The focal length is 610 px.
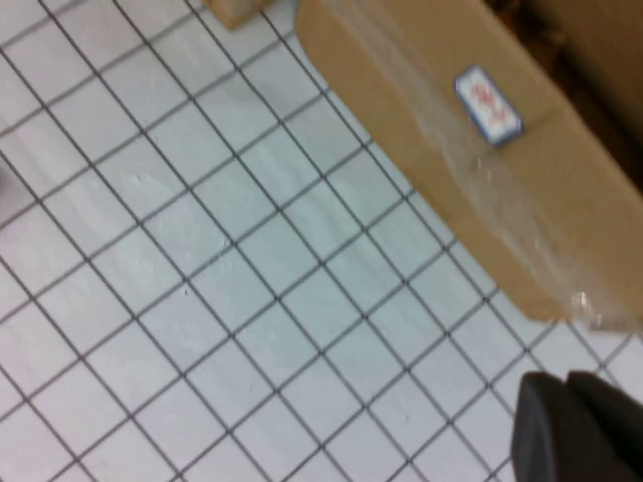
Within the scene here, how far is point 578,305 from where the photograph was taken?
1.217 feet

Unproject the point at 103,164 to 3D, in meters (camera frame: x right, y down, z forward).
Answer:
(-0.139, -0.059, 0.396)

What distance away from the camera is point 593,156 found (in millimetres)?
265

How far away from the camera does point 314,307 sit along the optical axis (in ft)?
1.355

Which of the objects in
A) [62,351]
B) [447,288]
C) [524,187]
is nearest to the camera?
[524,187]

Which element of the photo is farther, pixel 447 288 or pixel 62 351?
pixel 447 288

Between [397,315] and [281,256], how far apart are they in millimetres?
91

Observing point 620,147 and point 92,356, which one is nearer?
point 92,356

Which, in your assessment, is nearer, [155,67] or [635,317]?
[635,317]

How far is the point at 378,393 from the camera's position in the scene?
1.360ft

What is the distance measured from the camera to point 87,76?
40.0 centimetres

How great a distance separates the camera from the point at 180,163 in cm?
40.6

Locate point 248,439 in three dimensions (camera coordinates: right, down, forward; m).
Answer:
(-0.045, 0.119, 0.393)

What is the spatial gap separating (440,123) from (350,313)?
0.143 meters

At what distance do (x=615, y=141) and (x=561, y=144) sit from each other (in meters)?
0.235

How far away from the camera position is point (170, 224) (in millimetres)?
400

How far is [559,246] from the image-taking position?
340 mm

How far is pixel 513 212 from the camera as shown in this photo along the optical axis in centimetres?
35.5

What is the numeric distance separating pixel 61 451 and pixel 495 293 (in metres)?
0.305

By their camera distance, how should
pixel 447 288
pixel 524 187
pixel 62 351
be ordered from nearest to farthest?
pixel 524 187 → pixel 62 351 → pixel 447 288

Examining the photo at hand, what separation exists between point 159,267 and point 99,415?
0.318ft

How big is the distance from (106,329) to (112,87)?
15.8 centimetres

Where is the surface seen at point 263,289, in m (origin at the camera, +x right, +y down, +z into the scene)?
(-0.037, 0.023, 0.407)
